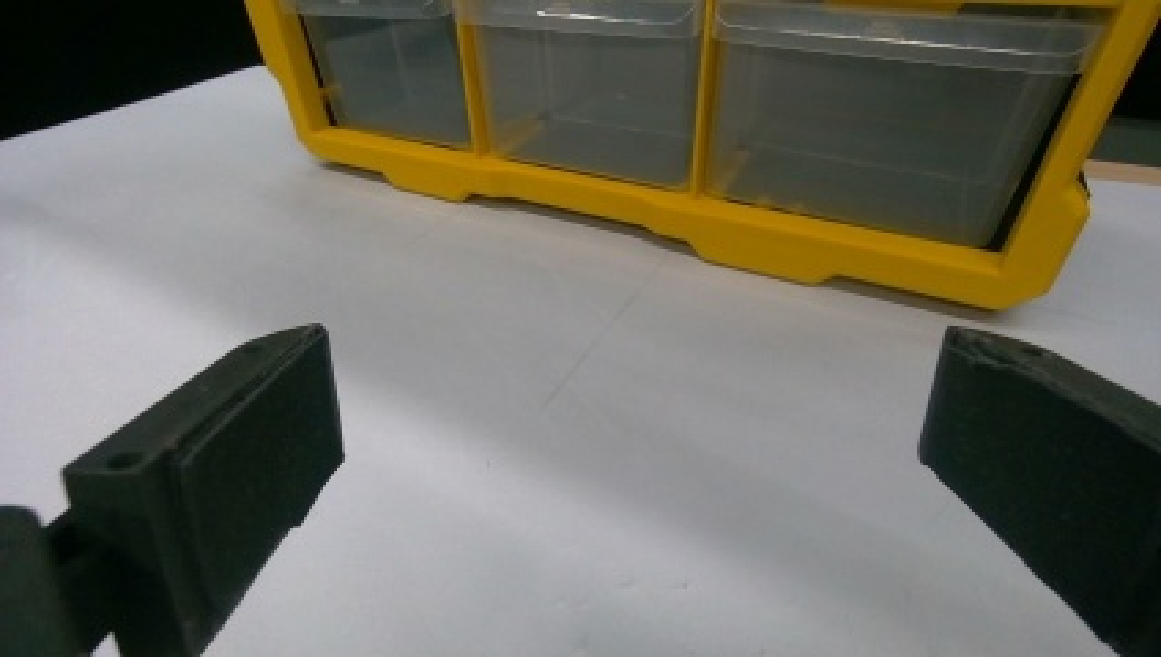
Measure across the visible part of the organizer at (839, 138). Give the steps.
Physical size ~ 37.0 cm
Opposite edges: (316, 154), (1085, 154)
Apparent size = 1085 - 316 = 769 px
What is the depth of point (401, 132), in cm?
33.9
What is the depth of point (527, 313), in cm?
24.5
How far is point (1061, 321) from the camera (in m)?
0.225
